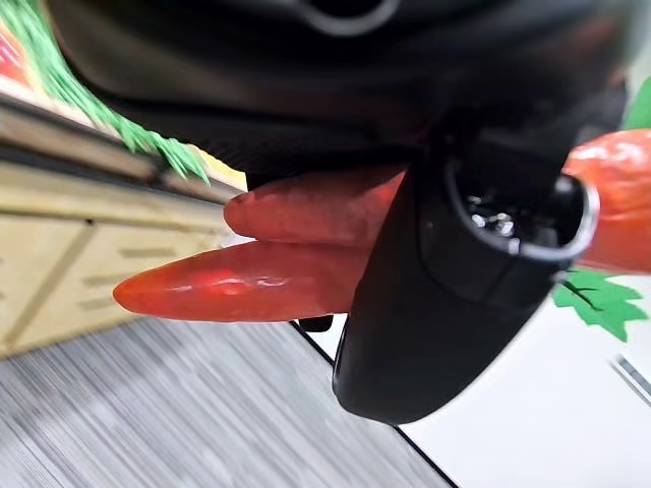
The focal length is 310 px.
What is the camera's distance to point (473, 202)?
0.063 metres

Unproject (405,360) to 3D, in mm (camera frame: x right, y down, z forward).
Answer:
(17, 27, 80)

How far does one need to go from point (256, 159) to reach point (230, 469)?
1.157m

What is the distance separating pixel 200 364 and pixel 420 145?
4.394 feet

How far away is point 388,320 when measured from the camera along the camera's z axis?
7.5 cm

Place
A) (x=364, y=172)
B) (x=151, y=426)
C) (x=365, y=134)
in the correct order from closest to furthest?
(x=365, y=134) < (x=364, y=172) < (x=151, y=426)

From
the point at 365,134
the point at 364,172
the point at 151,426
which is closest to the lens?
the point at 365,134

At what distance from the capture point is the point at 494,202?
64 millimetres

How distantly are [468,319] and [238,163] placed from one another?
0.069 metres

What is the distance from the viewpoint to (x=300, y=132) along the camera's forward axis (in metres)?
0.061

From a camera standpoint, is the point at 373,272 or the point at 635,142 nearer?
the point at 373,272

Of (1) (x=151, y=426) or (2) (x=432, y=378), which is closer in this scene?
(2) (x=432, y=378)

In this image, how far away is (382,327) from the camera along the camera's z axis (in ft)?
0.253

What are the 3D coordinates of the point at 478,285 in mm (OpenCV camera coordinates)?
(28, 6, 63)

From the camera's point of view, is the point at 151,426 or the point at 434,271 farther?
the point at 151,426

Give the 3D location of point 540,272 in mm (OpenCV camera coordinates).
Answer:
(38, 3, 59)

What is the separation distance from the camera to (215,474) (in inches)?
35.89

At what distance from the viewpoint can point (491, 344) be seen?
0.234ft

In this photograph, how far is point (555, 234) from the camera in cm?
6.0

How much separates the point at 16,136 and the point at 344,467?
4.961 feet

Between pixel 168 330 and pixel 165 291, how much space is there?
1.285m

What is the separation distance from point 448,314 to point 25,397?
1063 mm

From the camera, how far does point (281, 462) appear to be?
1.113 meters
